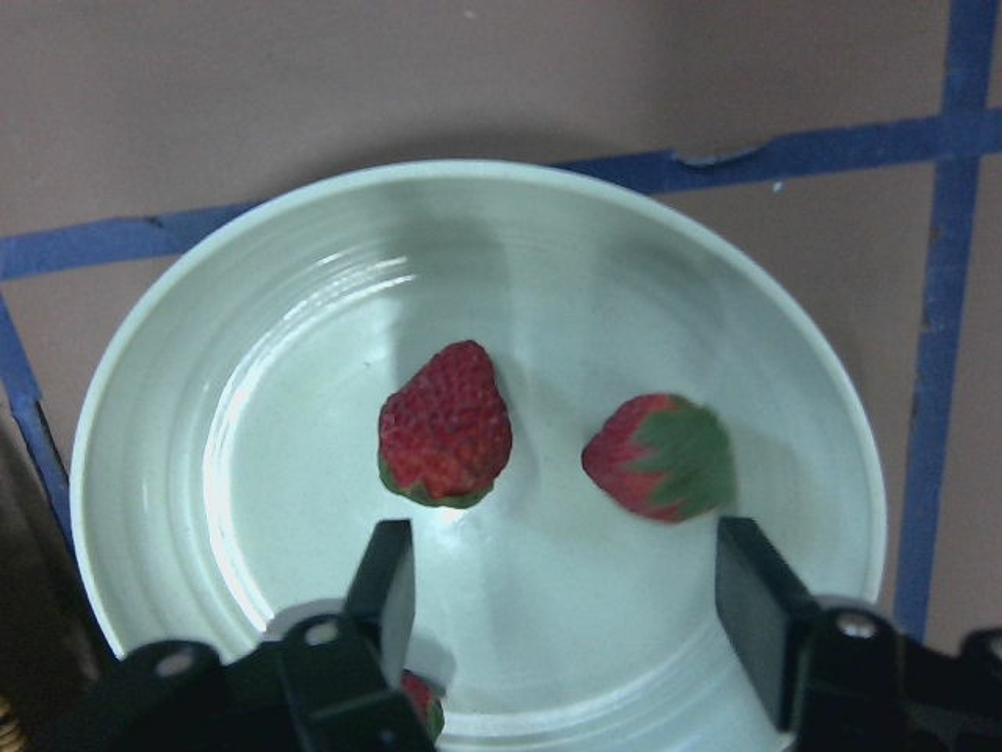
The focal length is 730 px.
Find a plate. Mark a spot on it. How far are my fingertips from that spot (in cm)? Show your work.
Where the fingertips would meet: pixel (566, 551), depth ≈ 15.9 cm
Plate: pixel (219, 469), depth ≈ 19.3 cm
Ahead = object depth - fingertip depth = 19.3 - 15.9 = 3.4 cm
Right of the fingertips ≈ -8.9 cm
Down from the fingertips ≈ -1.4 cm
Total distance = sqrt(ahead^2 + right^2 + down^2) = sqrt(3.4^2 + (-8.9)^2 + (-1.4)^2) = 9.6 cm
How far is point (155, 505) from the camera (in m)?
0.192
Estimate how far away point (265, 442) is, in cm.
19.1
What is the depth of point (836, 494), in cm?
17.8
